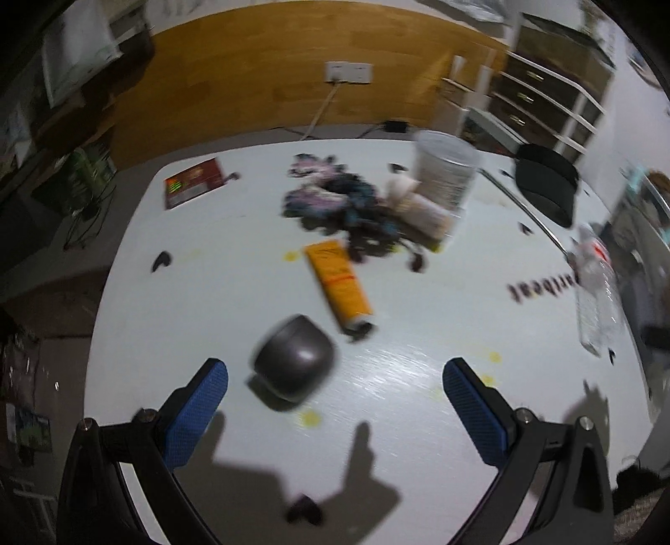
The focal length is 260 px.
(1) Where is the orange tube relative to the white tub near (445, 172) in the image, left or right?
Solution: Left.
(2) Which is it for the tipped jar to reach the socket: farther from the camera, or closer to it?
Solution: Farther.
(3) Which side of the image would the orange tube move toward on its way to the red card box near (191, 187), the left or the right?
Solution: Left.
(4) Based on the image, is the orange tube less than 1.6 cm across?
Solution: No.
